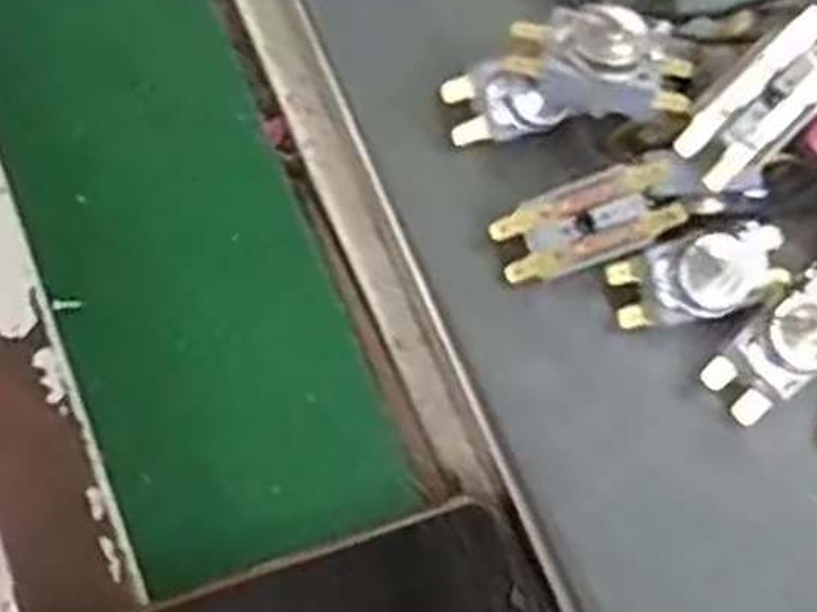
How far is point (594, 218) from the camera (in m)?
0.385
